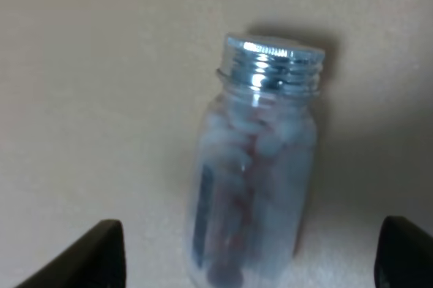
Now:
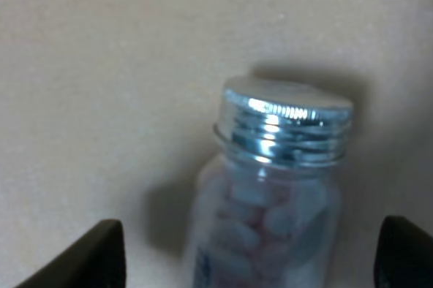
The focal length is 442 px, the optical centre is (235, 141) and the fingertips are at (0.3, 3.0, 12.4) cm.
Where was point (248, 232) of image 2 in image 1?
[243, 150]
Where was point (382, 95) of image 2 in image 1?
[351, 51]
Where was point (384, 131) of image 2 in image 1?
[353, 78]
